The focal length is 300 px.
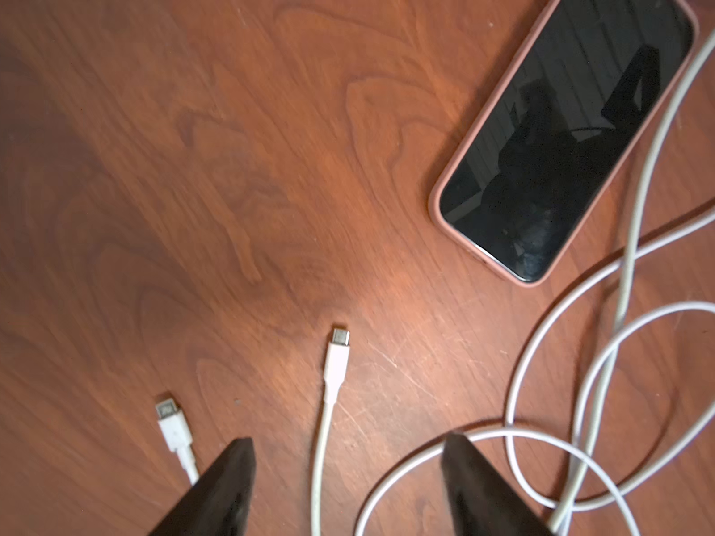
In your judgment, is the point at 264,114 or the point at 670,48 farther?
the point at 670,48

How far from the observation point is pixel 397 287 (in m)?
0.16

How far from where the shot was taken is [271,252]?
0.477 ft

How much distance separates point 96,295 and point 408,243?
14.9 centimetres

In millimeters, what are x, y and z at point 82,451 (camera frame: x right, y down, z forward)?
(-134, 83, 141)

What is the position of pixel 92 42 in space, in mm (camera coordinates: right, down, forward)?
(-111, -88, 125)

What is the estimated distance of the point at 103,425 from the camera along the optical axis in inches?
5.57

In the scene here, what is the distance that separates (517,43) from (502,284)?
11.4 cm

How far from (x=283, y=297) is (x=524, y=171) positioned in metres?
0.14

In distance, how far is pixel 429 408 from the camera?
16.7 cm

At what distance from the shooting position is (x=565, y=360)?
0.581 feet

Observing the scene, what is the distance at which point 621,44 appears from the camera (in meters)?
0.16

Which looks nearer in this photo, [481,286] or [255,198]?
[255,198]

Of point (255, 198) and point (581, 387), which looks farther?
point (581, 387)

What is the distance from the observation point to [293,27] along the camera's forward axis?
13.6 centimetres

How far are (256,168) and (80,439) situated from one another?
149 mm

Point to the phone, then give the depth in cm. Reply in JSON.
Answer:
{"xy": [565, 139], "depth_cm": 16.0}

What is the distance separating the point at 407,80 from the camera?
0.15 m
